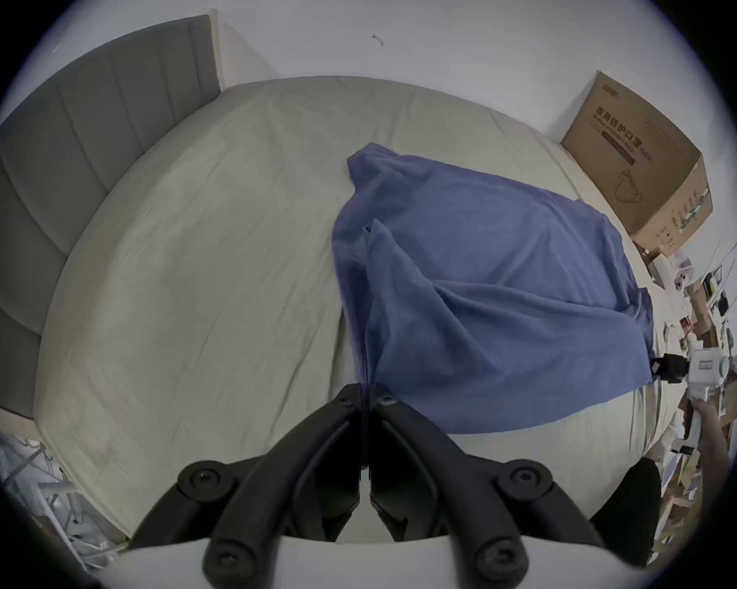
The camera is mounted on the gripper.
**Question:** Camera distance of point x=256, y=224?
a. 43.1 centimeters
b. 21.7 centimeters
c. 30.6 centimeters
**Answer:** b.

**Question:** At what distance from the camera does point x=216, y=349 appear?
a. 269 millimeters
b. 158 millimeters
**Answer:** b.

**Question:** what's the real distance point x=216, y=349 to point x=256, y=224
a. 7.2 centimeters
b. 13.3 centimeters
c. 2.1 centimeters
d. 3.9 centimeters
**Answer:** b.

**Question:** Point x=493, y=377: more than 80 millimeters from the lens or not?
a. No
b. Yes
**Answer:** b.

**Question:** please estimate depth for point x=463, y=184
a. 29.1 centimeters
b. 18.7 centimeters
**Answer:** a.

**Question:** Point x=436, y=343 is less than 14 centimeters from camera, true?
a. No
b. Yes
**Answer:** a.

